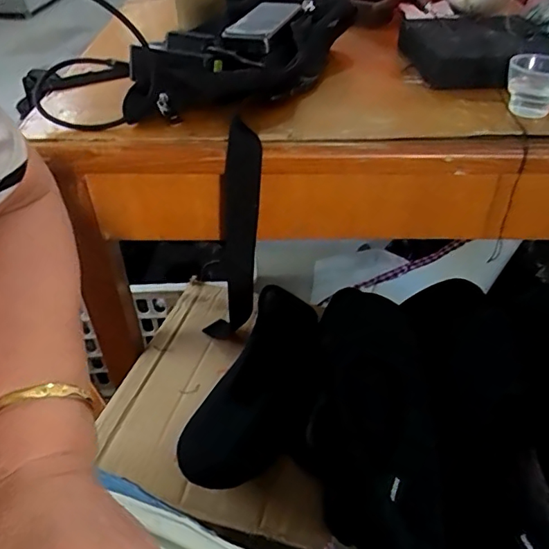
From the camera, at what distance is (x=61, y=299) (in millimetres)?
327

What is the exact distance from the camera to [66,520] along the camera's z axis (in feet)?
0.828

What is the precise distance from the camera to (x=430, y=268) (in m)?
0.986

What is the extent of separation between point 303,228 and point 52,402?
31.5cm

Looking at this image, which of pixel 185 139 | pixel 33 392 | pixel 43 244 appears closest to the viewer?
pixel 33 392

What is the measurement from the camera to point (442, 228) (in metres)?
0.516

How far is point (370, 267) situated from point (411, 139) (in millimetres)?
626

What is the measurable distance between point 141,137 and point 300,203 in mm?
158

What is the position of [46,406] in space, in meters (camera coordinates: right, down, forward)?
(-0.128, 0.074, 0.287)

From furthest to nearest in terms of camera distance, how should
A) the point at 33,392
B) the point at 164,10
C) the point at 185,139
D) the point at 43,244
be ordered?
the point at 164,10 → the point at 185,139 → the point at 43,244 → the point at 33,392

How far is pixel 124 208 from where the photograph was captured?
0.515 m

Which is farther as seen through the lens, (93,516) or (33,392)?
(33,392)

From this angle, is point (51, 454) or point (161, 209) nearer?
point (51, 454)

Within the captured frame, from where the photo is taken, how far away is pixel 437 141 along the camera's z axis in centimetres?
44.8

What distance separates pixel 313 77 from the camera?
1.773 ft

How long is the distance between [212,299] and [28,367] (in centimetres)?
42.9

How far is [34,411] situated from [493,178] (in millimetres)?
411

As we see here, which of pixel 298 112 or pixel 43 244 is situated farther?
pixel 298 112

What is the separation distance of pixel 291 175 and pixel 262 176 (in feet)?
0.089

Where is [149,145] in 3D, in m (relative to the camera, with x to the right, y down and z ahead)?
(-0.110, -0.115, 0.460)

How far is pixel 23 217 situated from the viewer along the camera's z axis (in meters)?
0.338

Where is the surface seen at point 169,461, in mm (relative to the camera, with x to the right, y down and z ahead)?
(-108, 193, 527)

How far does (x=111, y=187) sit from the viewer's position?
1.629 ft
